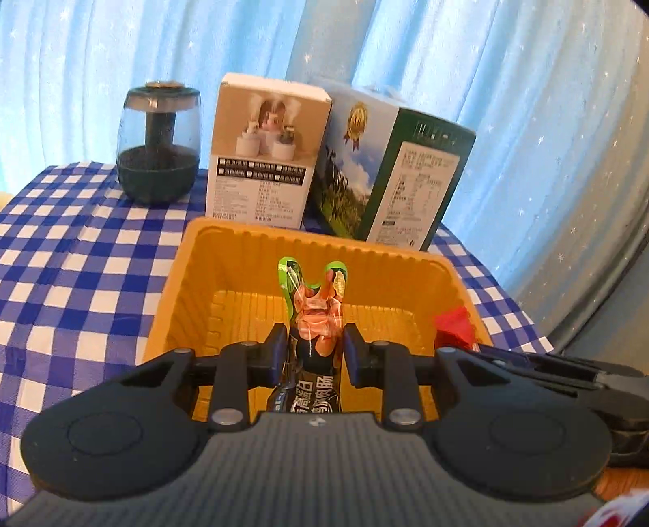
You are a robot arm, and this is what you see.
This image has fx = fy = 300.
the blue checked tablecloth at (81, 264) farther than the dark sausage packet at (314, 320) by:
12.0 cm
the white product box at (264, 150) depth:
34.1 cm
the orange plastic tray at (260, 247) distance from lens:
26.8 cm
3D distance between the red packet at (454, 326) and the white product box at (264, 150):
28.2 cm
